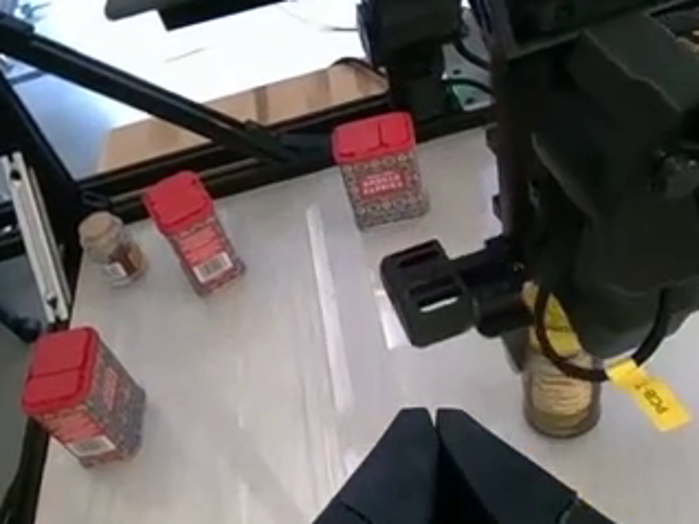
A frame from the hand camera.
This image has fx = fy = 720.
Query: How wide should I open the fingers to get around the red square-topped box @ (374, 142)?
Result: around 0.061 m
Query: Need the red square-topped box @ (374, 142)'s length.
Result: around 0.086 m
